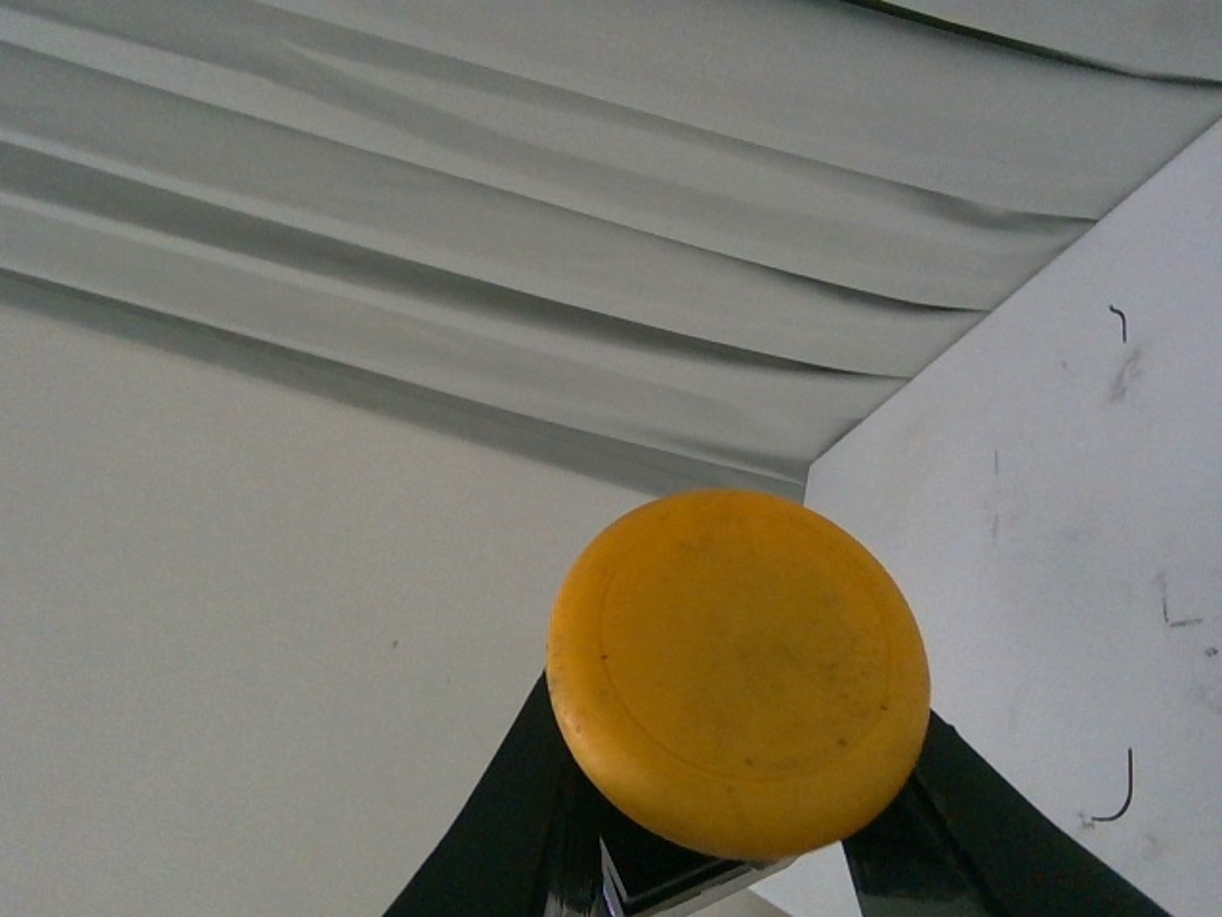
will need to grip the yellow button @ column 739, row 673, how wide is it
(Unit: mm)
36 mm
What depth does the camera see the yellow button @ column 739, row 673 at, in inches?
2.7 in
